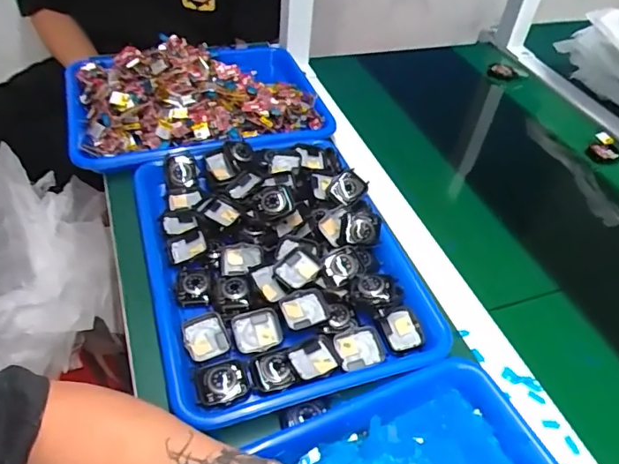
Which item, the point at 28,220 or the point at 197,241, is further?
the point at 28,220

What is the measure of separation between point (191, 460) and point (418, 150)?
0.946m

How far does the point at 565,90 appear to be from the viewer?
2.830 ft

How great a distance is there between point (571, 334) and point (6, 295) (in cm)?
65.4

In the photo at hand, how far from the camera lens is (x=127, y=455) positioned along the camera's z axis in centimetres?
33.8

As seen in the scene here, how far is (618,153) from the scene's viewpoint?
2.329 ft

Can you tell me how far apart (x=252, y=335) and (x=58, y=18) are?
918 mm

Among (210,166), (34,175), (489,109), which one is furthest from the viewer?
(489,109)

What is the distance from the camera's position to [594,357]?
1.533 ft

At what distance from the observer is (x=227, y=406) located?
0.409m

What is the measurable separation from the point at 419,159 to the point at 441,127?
0.087 metres

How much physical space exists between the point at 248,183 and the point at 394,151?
673mm

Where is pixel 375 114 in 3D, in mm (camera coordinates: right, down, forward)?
(138, -246, 1050)

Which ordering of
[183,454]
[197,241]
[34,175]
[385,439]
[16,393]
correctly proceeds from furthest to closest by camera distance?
1. [34,175]
2. [197,241]
3. [385,439]
4. [16,393]
5. [183,454]

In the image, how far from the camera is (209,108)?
0.633 metres

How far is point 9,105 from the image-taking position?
0.855m

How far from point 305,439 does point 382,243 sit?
21.8 centimetres

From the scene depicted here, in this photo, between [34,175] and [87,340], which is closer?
[87,340]

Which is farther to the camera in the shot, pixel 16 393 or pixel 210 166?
pixel 210 166

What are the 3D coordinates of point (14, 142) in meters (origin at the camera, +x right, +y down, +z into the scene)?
(-0.492, -0.150, 0.841)

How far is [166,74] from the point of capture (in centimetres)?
67.1

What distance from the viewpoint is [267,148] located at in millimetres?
618

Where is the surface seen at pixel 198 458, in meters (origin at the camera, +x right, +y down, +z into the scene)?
(-0.072, 0.146, 0.327)
